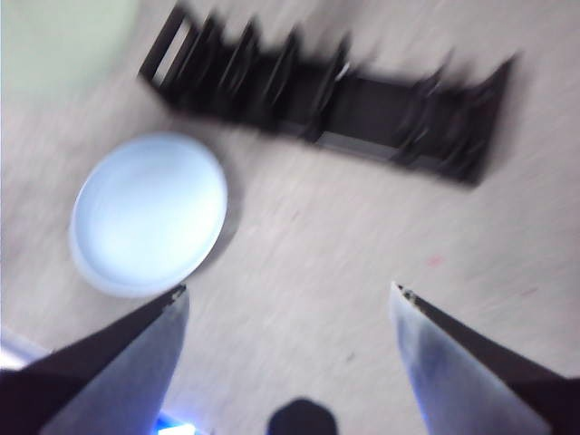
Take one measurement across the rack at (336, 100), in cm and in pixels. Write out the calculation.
Physical span ≈ 40.2 cm
Edge pixels: (158, 37), (496, 122)
Span in pixels = sqrt((496 - 158)^2 + (122 - 37)^2) = 349 px
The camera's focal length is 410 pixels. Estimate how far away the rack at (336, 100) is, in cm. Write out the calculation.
Depth = focal length * physical span / span in pixels = 410 * 40.2 / 349 = 47.2 cm
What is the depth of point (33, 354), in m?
0.487
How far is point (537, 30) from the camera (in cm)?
48.0
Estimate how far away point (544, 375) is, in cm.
6.5
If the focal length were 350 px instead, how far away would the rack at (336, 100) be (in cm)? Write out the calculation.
Depth = focal length * physical span / span in pixels = 350 * 40.2 / 349 = 40.3 cm
